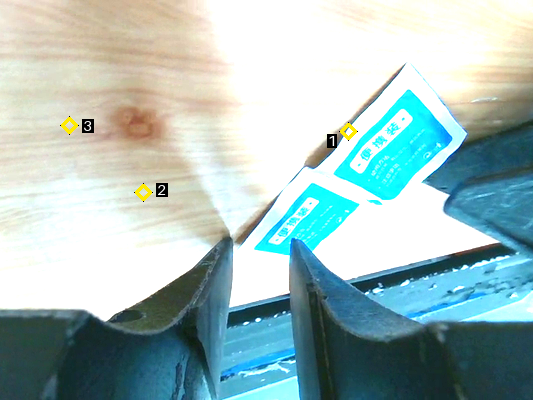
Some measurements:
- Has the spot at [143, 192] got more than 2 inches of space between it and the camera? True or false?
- True.
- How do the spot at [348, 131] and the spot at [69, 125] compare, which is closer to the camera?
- The spot at [69, 125].
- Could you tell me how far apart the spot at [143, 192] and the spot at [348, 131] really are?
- 2.8 inches.
